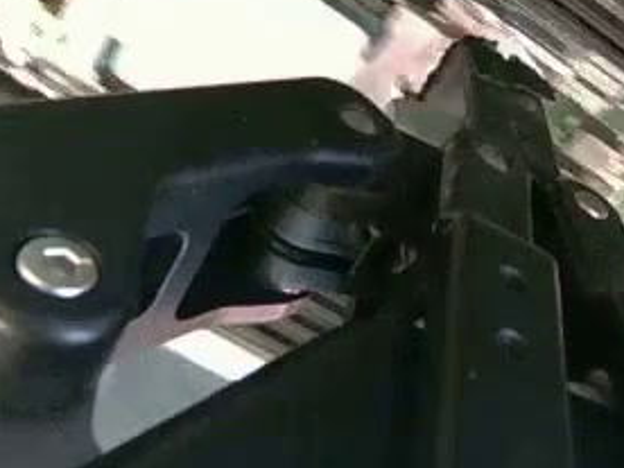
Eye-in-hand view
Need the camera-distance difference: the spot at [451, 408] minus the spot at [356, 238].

Approx. -3.8 centimetres.

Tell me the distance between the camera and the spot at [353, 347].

Approx. 8.3 centimetres.

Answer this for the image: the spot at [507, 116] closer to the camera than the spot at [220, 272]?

No.

